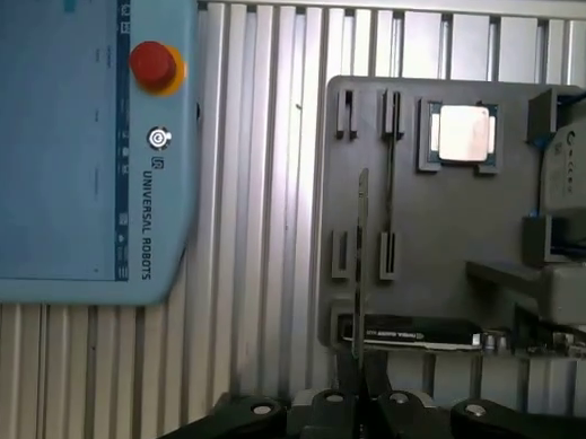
If I add a logo on one half, which half makes it overlap the grey holder block seen at 569,292, right or left?
right
From the camera's own point of view, is the grey holder block seen at 569,292 toward its left or right?
right
